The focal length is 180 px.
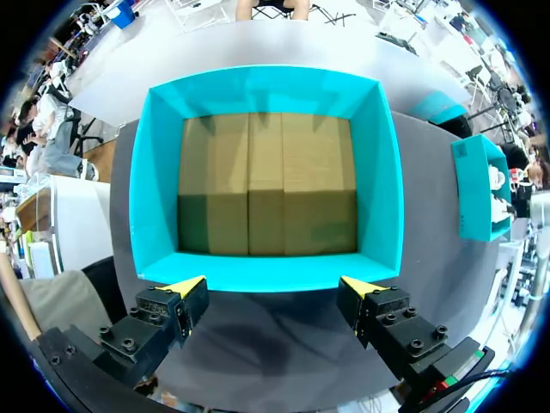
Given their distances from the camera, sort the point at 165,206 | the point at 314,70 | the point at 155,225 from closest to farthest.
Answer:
the point at 314,70 → the point at 155,225 → the point at 165,206

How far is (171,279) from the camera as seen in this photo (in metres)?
0.197

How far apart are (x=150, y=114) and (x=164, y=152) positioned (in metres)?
0.077

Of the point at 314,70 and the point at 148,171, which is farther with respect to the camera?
the point at 148,171

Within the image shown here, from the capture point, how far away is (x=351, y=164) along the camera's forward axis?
33.1 centimetres

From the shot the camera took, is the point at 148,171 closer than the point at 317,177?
Yes

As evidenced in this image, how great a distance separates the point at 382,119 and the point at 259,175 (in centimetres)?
23.5

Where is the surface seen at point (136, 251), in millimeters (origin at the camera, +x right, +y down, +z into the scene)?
(-192, 57, 196)

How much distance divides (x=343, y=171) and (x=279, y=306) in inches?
11.80

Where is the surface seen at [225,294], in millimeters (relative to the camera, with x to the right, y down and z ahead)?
(-99, 172, 337)

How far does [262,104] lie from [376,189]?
25.3 cm

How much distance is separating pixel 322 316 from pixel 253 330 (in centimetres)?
15.6

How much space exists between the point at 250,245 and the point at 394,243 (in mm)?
243

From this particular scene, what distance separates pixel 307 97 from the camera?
0.897ft

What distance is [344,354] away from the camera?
1.120ft

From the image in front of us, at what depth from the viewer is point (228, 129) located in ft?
1.072

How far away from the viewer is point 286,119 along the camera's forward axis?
1.075ft

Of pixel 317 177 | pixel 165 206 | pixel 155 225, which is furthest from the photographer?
pixel 317 177

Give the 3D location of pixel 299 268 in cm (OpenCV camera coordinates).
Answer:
(3.8, 8.5, 25.6)

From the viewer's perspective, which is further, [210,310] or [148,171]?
[210,310]

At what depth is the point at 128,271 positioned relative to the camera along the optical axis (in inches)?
13.13

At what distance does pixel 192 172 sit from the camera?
328 millimetres

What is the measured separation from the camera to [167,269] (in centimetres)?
22.5
